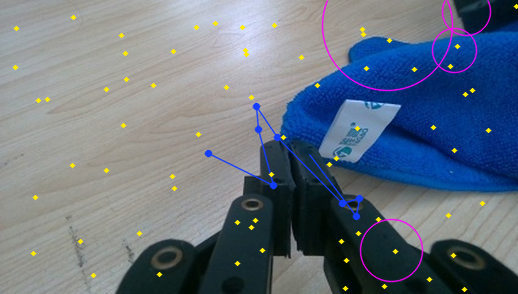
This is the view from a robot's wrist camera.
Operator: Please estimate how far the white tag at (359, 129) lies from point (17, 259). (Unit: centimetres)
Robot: From the white tag at (359, 129) to point (17, 259) it is 17.1cm.
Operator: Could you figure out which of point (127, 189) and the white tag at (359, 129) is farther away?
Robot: Seen from the camera, of point (127, 189) and the white tag at (359, 129) the further one is point (127, 189).
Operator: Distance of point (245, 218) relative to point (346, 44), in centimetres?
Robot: The straight-line distance between point (346, 44) and point (245, 218) is 20.6cm.
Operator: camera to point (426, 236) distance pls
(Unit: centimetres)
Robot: Looking through the camera, point (426, 236) is about 13.9cm away.
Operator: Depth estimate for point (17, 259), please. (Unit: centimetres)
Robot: Along the camera's viewing axis, point (17, 259) is 12.8cm out.
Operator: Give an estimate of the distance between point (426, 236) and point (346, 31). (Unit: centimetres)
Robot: distance from point (426, 236) to point (346, 31) is roughly 17.9cm
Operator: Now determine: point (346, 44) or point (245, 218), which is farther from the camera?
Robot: In this photo, of point (346, 44) and point (245, 218), the more distant one is point (346, 44).
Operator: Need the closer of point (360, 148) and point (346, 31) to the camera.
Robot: Comparing how far point (360, 148) and point (346, 31) are from the camera, the nearer is point (360, 148).
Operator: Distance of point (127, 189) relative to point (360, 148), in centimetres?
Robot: The distance from point (360, 148) to point (127, 189) is 12.6cm.
